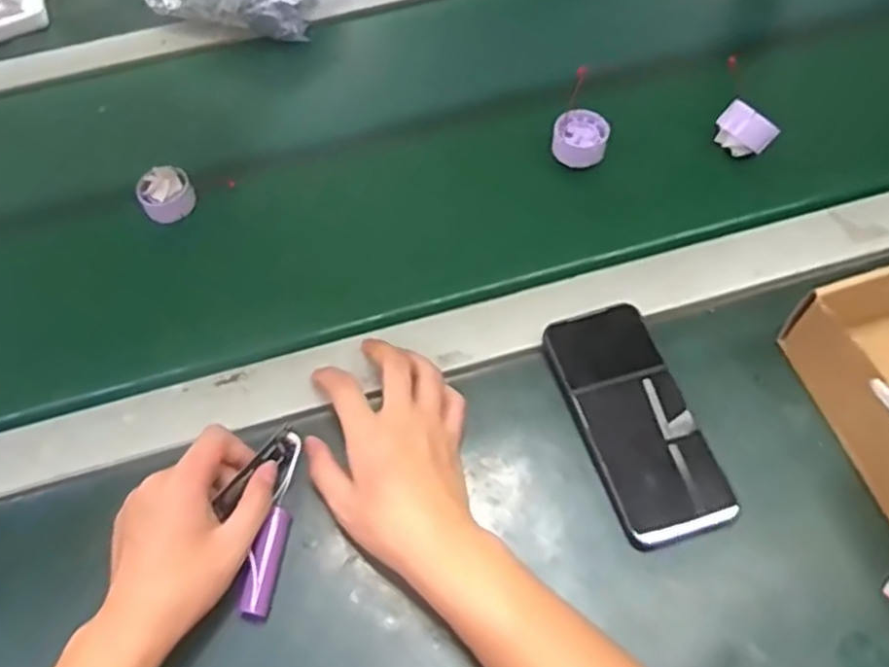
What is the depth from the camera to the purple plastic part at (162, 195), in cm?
65.6
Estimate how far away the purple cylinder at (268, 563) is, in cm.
46.8
